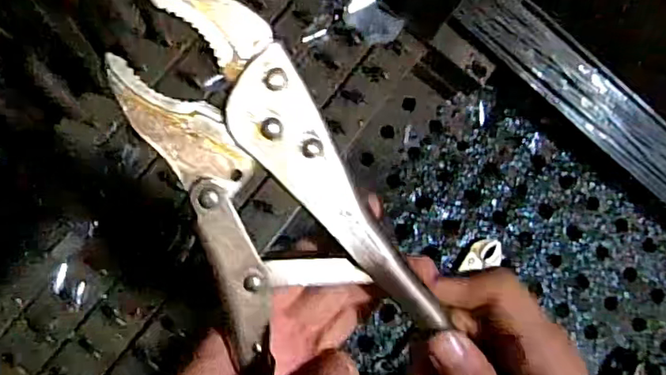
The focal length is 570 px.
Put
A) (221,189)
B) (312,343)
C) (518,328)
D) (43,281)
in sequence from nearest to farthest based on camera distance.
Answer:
1. (221,189)
2. (518,328)
3. (312,343)
4. (43,281)

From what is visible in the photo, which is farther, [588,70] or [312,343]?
[588,70]

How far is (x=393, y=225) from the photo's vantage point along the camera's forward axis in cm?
80.3

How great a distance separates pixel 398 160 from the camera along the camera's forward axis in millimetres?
820

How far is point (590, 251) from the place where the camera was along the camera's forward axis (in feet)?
2.70

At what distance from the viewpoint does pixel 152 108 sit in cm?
20.0

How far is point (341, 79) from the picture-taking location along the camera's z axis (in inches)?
28.63

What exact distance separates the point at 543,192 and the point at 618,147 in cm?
11.4

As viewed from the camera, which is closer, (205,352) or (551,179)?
(205,352)

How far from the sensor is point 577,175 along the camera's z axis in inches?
32.74

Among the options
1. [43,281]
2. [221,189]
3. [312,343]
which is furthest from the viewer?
[43,281]

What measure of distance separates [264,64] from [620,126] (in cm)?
69.9

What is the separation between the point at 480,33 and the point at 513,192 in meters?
0.24

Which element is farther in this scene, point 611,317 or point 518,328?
point 611,317

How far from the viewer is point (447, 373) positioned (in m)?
0.27

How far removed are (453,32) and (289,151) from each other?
0.58m

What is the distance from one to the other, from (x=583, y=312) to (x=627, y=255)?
105 mm

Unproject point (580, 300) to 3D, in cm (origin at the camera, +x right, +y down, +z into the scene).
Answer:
(35.4, 16.1, 81.5)

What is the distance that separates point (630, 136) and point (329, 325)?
26.03 inches

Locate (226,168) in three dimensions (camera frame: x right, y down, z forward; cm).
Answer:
(-4.0, -0.7, 21.5)

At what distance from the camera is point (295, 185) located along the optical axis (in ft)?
0.73

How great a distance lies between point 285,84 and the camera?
21.4 centimetres

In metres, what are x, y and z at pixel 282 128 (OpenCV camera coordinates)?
(-0.019, -0.022, 0.217)
